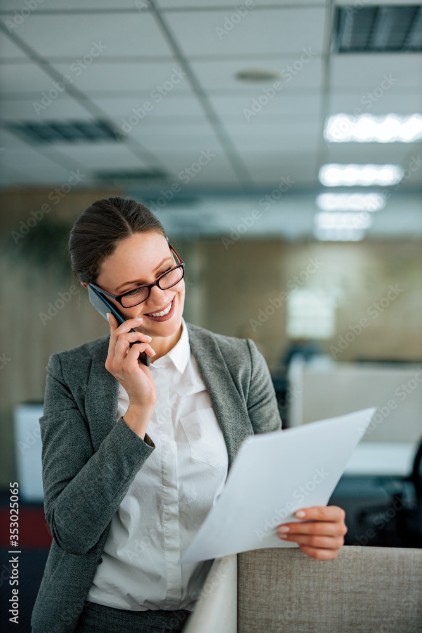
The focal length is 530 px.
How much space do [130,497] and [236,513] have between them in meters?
0.36

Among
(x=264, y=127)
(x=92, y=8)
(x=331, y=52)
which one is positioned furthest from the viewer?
(x=264, y=127)

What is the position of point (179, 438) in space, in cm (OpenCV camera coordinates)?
(-7, 28, 121)

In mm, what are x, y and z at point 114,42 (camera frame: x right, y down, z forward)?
(-492, -1399, 2689)

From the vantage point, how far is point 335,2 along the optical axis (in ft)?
7.75

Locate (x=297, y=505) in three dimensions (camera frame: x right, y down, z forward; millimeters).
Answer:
(167, 365, 1016)

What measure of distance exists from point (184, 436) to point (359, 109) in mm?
3199

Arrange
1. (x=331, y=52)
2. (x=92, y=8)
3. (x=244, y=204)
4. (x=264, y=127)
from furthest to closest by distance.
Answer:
(x=244, y=204)
(x=264, y=127)
(x=331, y=52)
(x=92, y=8)

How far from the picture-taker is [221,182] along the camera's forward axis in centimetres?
595

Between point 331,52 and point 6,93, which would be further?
point 6,93

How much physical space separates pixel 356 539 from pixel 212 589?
2988 mm

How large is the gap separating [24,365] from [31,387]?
24cm

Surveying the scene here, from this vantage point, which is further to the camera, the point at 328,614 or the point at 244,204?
the point at 244,204

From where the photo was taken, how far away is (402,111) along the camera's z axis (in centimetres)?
374

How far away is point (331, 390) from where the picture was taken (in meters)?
4.63

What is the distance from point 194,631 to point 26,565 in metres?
2.98

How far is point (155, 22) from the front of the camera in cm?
249

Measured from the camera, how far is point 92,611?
3.77 feet

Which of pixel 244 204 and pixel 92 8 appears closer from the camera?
pixel 92 8

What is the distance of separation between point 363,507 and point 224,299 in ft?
10.9

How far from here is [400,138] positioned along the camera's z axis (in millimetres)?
4367

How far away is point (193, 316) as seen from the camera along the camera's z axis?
649 cm

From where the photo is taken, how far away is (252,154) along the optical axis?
15.6 ft
